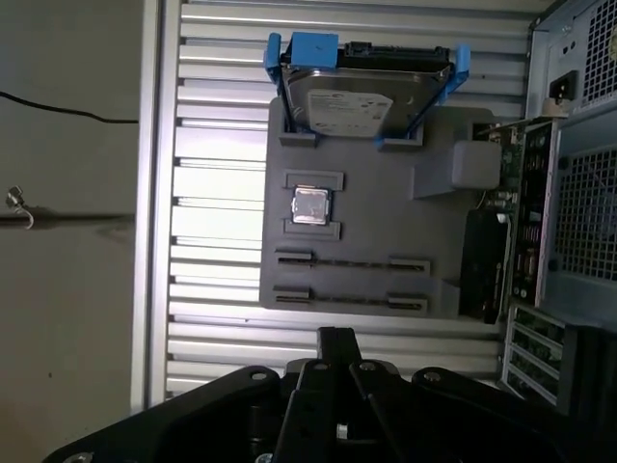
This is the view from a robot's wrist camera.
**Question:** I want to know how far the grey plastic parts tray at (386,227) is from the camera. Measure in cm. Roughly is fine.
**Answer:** 37cm

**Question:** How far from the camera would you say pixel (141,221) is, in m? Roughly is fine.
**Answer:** 0.38m

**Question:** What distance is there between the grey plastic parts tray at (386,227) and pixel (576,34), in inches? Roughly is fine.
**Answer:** 9in

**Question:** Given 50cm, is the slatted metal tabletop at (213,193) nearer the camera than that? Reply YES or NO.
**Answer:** YES

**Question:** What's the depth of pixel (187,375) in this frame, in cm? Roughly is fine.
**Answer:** 39cm

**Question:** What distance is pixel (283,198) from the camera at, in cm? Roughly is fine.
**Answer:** 37cm

